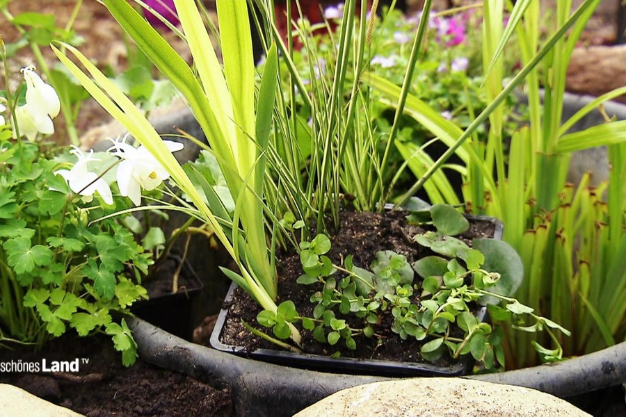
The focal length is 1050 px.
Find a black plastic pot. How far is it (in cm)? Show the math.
Location: (172, 305)
Opposite edges: (157, 325), (196, 274)
Size in the image = √((196 − 157)² + (325 − 274)²) = 64 px
Real size ≈ 4.5 cm
Distance from the camera = focal length × real size / size in the image = 1050 × 4.5 / 64 = 73.8 cm
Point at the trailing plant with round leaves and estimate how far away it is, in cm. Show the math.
Location: (416, 294)
Opposite edges: (261, 311), (566, 331)
Size in the image = √((566 − 261)² + (331 − 311)²) = 306 px
Real size ≈ 18.1 cm
Distance from the camera = focal length × real size / size in the image = 1050 × 18.1 / 306 = 62.1 cm
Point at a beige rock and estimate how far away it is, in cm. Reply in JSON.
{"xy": [600, 68], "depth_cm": 107.6}
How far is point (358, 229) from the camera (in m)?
0.664
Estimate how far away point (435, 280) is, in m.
0.619
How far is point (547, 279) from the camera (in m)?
0.738
